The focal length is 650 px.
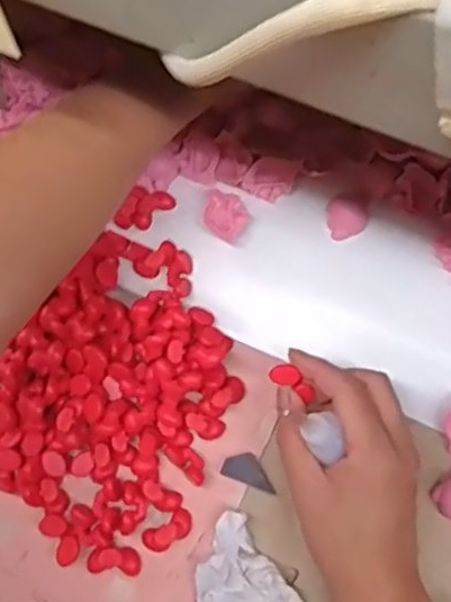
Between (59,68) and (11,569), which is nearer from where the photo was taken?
(11,569)

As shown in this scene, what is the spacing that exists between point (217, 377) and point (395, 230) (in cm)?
15.2

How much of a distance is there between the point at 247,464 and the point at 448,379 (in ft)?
0.441

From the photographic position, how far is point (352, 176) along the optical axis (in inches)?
17.08

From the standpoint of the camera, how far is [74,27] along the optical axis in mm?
453

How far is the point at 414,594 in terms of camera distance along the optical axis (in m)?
0.340

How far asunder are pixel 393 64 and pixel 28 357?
0.301 meters

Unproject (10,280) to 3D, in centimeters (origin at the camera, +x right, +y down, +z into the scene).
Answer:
(-10.2, -1.0, 31.8)

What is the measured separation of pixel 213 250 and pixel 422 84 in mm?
261

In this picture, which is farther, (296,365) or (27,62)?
(27,62)

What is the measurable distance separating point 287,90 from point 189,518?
271mm

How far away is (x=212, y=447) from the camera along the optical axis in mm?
421

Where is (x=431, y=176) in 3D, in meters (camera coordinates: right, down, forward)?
(0.135, -0.082, 0.420)

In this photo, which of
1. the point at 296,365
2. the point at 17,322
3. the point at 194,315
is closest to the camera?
the point at 17,322

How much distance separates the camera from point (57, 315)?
0.419 metres

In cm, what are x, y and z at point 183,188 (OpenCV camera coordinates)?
(-2.8, -7.7, 44.9)

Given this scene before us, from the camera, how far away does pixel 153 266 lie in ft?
1.418

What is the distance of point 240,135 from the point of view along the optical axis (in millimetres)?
444

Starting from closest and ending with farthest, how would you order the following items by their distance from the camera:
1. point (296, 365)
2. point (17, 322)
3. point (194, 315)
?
1. point (17, 322)
2. point (296, 365)
3. point (194, 315)

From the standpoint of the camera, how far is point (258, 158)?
435mm

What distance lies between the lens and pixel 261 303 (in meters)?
0.439

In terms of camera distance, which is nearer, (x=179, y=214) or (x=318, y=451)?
(x=318, y=451)

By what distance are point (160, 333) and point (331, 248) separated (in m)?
0.127
